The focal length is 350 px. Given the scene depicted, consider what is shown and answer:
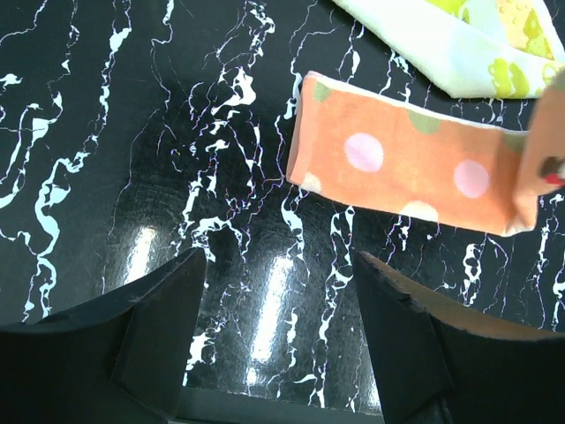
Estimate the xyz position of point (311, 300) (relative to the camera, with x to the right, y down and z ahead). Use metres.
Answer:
(0.028, 0.086, 0.347)

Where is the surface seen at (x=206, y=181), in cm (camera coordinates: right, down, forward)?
(-7.5, -3.3, 33.2)

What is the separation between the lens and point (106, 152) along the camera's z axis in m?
0.31

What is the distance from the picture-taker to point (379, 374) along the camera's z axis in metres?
0.12

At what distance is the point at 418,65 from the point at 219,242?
11.48 inches

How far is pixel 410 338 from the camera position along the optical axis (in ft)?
0.29

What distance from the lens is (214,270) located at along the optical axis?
32.8 cm

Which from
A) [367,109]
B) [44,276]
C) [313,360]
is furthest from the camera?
[367,109]

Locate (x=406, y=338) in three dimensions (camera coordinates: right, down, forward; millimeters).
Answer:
(32, 33, 90)

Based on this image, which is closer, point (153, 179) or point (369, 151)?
point (153, 179)

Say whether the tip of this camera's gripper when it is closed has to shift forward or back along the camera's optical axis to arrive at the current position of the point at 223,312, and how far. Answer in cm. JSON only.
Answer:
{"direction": "forward", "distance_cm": 17.8}

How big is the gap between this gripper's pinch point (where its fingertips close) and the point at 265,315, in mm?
203

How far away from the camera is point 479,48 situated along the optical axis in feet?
1.31

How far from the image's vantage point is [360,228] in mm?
364

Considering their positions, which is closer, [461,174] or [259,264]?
[259,264]

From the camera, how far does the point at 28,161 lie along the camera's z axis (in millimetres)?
299

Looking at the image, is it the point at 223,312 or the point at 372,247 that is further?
the point at 372,247

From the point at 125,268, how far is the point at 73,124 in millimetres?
139

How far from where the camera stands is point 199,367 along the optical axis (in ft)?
1.05

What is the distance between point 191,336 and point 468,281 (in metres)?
0.36

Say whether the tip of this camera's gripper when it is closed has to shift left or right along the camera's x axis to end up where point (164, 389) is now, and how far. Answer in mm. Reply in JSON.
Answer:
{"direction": "left", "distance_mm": 34}

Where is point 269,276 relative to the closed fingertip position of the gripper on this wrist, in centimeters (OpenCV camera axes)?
(-1.2, 4.0, 19.0)

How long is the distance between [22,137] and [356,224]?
1.058ft

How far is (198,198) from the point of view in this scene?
1.080 feet

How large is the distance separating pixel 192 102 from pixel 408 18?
0.812ft

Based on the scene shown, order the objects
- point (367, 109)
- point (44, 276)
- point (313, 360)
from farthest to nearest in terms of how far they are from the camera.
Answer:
point (367, 109), point (313, 360), point (44, 276)

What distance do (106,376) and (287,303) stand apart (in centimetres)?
28.2
